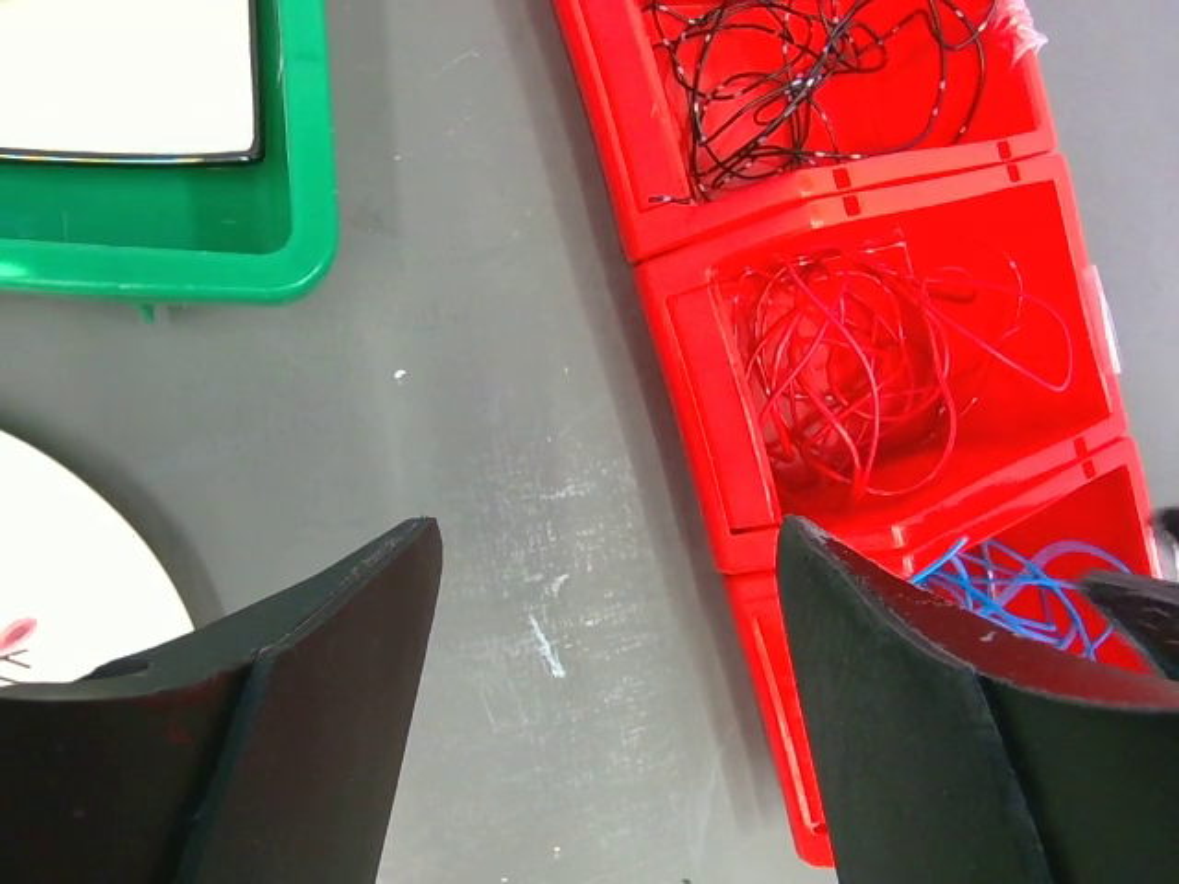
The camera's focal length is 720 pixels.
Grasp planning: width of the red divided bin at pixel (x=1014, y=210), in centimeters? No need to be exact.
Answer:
12cm
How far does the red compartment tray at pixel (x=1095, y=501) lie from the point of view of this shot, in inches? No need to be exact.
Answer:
12in
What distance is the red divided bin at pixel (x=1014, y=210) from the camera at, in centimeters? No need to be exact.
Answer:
29cm
